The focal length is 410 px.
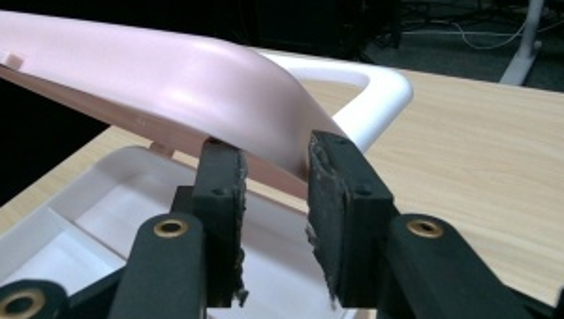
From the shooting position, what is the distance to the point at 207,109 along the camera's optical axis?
0.083 metres

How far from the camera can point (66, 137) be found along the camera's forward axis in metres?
1.206

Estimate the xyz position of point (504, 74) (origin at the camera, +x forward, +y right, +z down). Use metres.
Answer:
(1.573, 0.814, -0.317)

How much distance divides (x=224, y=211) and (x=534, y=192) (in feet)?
1.315

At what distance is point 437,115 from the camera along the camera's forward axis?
497 millimetres

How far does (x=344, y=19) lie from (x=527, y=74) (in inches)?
28.25

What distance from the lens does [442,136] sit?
468 mm

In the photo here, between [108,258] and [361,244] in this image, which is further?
[108,258]

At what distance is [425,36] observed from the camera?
1.932m

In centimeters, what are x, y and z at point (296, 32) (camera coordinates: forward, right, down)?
(173.2, 5.7, -54.2)

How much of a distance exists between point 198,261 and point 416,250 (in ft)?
0.110

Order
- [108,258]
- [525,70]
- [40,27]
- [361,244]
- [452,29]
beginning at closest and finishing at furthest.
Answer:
1. [361,244]
2. [40,27]
3. [108,258]
4. [525,70]
5. [452,29]

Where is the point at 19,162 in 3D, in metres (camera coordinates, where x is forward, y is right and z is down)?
(1.104, -0.755, 0.010)

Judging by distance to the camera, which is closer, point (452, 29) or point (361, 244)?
point (361, 244)

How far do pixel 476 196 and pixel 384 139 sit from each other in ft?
0.374

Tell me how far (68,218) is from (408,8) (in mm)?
2170

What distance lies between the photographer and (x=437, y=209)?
0.394 metres

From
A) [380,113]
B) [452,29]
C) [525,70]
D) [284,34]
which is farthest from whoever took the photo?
[452,29]

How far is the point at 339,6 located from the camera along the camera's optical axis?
1.669 metres

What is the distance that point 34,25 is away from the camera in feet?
0.475

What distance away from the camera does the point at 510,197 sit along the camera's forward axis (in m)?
0.393

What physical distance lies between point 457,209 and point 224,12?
55.91 inches

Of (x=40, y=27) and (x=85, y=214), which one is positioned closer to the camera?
(x=40, y=27)
